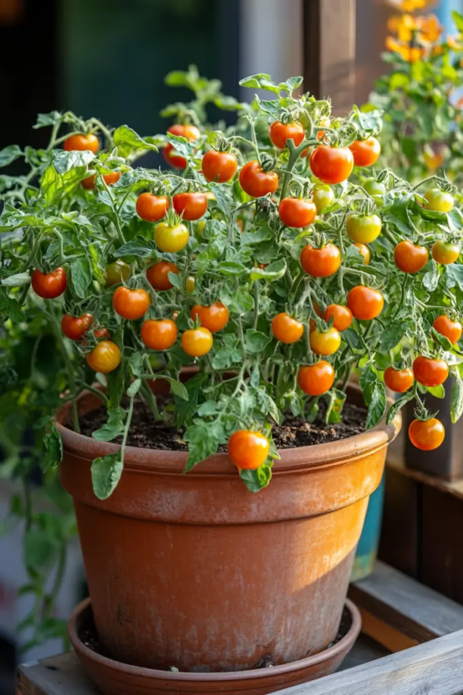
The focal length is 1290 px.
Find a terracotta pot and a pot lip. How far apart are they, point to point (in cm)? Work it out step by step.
Terracotta pot: pixel (222, 551), depth ≈ 114.7 cm
Pot lip: pixel (223, 459), depth ≈ 111.8 cm
Difference across the image ≈ 8.5 cm
Depth difference = 114.7 − 111.8 = 2.9 cm
Distance = √(difference across the image² + depth difference²) = √(8.5² + 2.9²) = 9.0 cm
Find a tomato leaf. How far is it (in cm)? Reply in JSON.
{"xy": [106, 474], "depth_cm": 110.3}
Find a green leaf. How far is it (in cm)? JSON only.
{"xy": [51, 448], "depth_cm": 117.2}
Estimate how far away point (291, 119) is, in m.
1.10
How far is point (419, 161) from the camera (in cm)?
162.4
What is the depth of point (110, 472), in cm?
110.2
